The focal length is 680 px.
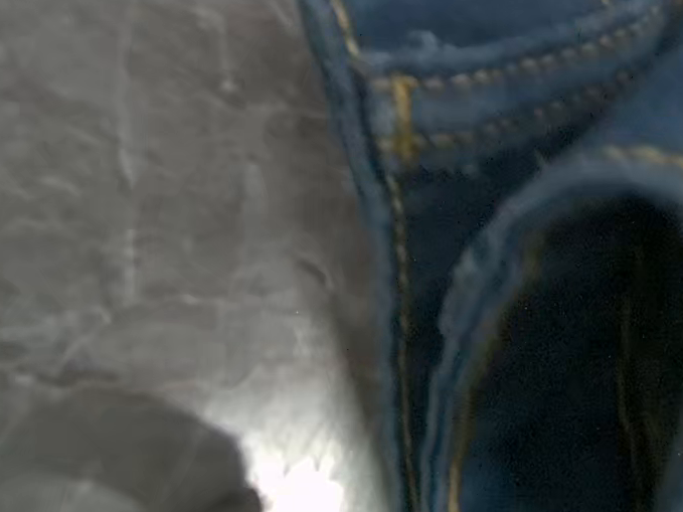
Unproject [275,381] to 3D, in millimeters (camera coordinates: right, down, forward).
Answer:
(-8, 16, 107)

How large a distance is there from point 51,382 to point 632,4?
3.61 inches

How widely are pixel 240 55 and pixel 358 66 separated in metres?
0.015

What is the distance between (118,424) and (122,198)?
28 millimetres

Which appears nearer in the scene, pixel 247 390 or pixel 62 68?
pixel 62 68

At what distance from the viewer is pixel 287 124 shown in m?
0.095

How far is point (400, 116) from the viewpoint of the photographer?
90 millimetres

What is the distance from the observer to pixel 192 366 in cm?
10.2

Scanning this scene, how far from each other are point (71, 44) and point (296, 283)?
40mm

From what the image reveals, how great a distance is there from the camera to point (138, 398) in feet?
0.329

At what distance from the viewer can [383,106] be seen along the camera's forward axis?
90 millimetres

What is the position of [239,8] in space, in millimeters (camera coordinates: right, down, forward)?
(-13, -30, 88)

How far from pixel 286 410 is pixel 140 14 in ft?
0.183

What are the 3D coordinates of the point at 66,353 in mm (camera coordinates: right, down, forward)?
(-31, 10, 95)

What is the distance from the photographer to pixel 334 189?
100mm

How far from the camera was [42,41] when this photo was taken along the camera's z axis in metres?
0.083

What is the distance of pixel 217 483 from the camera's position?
0.357ft

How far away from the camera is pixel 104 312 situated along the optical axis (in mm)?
95
